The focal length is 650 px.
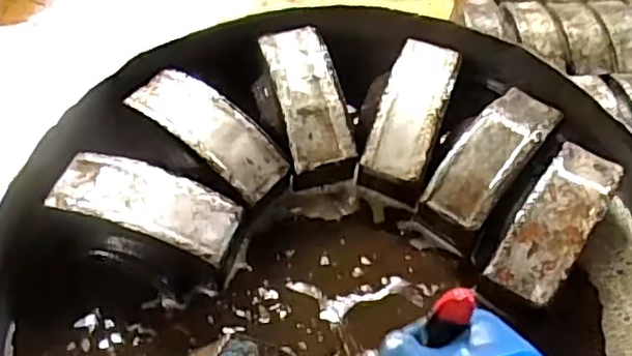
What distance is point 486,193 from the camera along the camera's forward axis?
57.7 centimetres

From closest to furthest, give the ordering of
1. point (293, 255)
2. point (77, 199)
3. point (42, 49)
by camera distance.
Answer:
1. point (77, 199)
2. point (293, 255)
3. point (42, 49)

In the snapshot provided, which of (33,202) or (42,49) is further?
(42,49)

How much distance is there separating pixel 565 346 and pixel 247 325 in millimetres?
277

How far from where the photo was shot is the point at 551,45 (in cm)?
101.8

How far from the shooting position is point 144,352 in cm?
54.3

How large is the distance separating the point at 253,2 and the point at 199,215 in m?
0.893

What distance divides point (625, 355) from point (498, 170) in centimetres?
19.1

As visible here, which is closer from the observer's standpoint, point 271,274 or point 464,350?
point 464,350

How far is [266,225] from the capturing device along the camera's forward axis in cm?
61.9

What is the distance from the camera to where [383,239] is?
61.1cm

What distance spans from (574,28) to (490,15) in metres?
0.136

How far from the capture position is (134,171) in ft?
1.827

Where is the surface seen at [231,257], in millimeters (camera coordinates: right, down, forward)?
(-78, 73, 597)

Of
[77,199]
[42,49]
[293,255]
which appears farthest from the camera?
[42,49]

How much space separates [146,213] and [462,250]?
0.977 feet

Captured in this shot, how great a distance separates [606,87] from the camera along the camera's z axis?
0.973m

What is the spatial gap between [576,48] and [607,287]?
1.783ft

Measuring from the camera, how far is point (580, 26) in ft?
3.417

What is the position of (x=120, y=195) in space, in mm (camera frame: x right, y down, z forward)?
(-163, 14, 541)

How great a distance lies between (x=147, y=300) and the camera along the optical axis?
567 mm

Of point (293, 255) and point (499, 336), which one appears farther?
point (293, 255)

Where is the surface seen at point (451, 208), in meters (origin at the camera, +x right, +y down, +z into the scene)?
(0.122, 0.027, 0.584)
